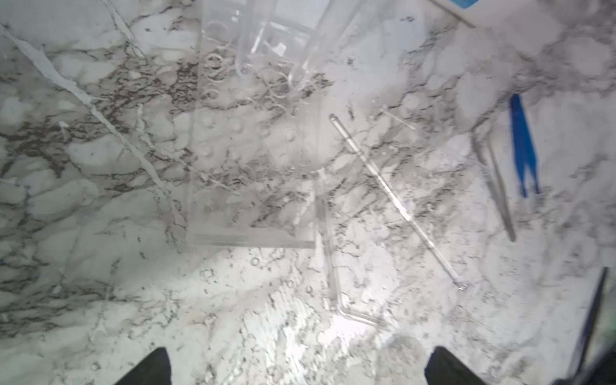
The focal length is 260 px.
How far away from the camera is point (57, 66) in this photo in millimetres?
149

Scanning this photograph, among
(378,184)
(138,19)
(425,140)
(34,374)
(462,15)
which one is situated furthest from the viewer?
(462,15)

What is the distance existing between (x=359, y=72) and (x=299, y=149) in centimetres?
8.8

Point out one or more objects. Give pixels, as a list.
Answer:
- clear rack (252, 144)

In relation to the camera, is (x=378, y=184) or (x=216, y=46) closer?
(x=216, y=46)

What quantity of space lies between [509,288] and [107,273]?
363 millimetres

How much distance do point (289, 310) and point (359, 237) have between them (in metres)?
0.079

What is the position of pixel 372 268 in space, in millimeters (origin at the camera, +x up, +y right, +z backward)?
(-60, 54, -217)

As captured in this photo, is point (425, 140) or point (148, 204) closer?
point (148, 204)

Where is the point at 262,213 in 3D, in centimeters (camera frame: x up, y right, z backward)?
(-1.5, -3.3, -18.6)

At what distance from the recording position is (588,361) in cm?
32.4

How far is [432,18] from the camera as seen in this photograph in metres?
0.275

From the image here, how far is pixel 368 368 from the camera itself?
205mm

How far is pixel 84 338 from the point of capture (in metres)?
0.137

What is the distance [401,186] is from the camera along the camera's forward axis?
0.783ft

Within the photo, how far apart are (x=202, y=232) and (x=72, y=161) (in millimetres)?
81

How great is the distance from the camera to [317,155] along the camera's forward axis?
0.209 meters

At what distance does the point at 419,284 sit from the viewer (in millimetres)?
235
